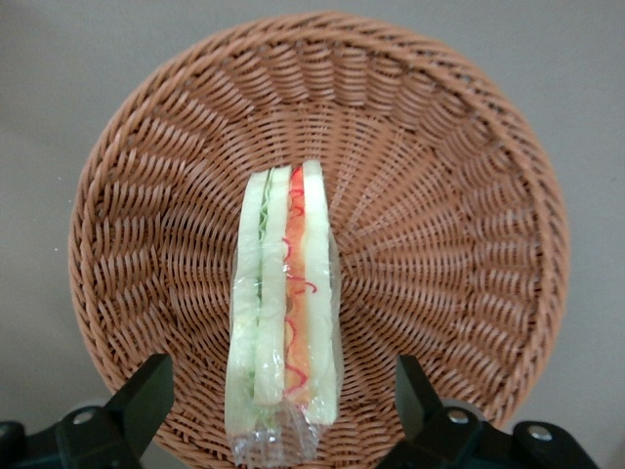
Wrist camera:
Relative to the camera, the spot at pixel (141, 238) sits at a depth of 10.0 in.
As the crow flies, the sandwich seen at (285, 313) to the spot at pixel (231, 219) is 4.3 in.
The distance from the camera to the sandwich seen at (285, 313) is 6.7 in.
